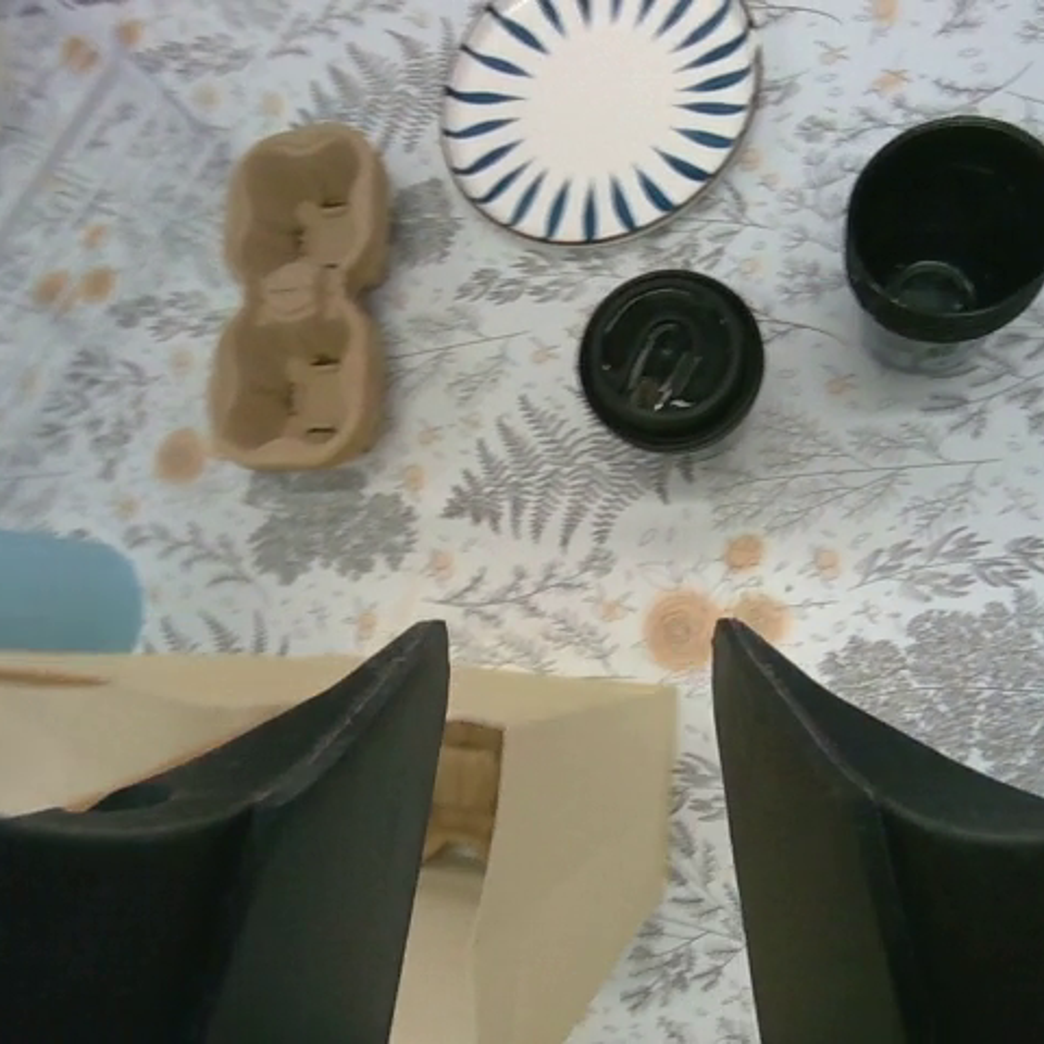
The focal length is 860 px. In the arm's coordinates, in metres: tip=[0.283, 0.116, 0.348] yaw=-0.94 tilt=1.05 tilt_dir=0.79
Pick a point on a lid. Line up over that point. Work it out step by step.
Lid: at (668, 346)
Going straight down, the gripper lands at: (746, 661)
Offset right in the image ≈ -0.023 m
Offset up in the image ≈ 0.143 m
Image right, in the arm's axes = (cos(yaw), sin(yaw)) = (cos(-0.94), sin(-0.94)) = (0.590, -0.808)
Image up, in the arm's axes = (-sin(yaw), cos(yaw)) = (0.808, 0.590)
Move = offset right × image right + offset up × image up = -0.023 × (0.590, -0.808) + 0.143 × (0.808, 0.590) = (0.102, 0.103) m
Goal = tip + move = (0.283, 0.116) + (0.102, 0.103) = (0.385, 0.219) m
Distance to move = √(0.102² + 0.103²) = 0.145 m
Lined up before the move (within 0.02 m)? 0.145 ≥ 0.02, so no
